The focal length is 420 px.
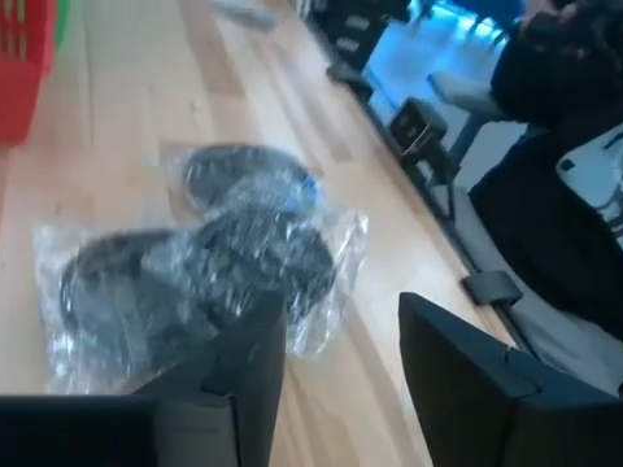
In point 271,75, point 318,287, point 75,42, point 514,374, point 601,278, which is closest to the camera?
point 514,374

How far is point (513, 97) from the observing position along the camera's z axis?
0.836 meters

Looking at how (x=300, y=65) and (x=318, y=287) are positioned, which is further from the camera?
(x=300, y=65)

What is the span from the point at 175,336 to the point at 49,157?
151 millimetres

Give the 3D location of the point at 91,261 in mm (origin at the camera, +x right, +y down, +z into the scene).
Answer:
(-101, 13, 192)

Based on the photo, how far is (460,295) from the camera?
0.324 metres

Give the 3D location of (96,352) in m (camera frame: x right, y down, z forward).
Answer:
(-0.089, 0.049, 0.172)

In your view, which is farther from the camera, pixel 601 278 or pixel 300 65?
pixel 601 278

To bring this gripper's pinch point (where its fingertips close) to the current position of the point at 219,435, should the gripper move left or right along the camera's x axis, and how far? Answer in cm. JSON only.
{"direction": "left", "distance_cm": 2.1}

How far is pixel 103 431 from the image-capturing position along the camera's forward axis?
34 millimetres

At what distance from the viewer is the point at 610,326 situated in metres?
0.697

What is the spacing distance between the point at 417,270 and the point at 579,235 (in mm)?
559

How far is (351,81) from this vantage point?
0.503 meters

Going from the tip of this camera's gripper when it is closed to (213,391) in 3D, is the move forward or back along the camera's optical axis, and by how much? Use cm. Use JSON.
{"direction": "back", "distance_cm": 5.2}

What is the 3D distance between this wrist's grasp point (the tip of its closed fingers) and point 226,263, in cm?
11.1

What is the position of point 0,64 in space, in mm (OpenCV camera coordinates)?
(-152, -83, 204)

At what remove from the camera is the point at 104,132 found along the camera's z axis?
28.6 centimetres

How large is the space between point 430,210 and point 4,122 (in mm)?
324

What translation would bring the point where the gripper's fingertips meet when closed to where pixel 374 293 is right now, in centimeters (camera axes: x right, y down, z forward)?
(3.3, 2.1, 17.9)

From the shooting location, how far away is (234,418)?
0.182ft

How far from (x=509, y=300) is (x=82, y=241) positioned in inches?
12.13

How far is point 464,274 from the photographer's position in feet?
1.133

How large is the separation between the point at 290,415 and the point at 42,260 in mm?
137

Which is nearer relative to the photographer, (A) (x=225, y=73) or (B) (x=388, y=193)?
(B) (x=388, y=193)

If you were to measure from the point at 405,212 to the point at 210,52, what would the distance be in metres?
0.252

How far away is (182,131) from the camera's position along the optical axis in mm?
322

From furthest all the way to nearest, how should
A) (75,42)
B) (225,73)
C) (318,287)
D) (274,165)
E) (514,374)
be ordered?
(225,73) → (75,42) → (274,165) → (318,287) → (514,374)
